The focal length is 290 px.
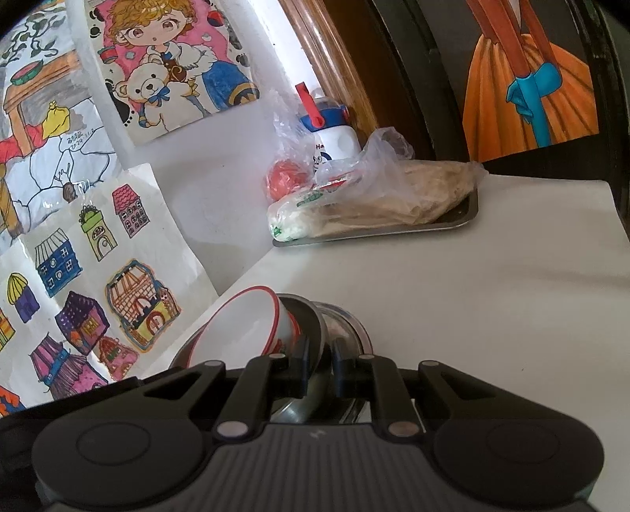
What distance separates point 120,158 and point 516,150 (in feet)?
2.988

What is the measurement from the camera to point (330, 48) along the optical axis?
15.78 inches

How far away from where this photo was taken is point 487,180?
0.370m

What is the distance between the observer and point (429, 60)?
1.738 feet

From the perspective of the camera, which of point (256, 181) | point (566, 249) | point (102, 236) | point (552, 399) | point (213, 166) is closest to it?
point (552, 399)

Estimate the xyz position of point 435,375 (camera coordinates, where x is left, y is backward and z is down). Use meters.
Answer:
(-0.036, -0.080, 0.031)

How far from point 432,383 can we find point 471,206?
0.295 metres

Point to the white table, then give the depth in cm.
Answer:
(492, 315), 19.3 cm

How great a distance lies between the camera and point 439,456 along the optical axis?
44mm

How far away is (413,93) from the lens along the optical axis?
58.0 centimetres

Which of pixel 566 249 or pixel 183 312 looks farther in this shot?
pixel 183 312

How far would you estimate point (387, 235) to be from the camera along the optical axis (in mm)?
358

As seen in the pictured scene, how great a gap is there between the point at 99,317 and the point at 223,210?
0.776 feet

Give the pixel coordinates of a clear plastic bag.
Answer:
(394, 197)

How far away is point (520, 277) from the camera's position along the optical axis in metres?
0.207

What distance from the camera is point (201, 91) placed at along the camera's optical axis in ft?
1.185

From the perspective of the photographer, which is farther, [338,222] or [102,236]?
[338,222]

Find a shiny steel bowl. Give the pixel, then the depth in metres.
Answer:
[347, 327], 0.205 metres

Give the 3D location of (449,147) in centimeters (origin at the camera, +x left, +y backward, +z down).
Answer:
(-34.0, -65.3, -32.6)

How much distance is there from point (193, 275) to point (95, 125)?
0.820 feet

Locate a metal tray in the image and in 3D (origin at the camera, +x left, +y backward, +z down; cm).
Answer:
(457, 219), at (-15.9, -30.4, -6.2)
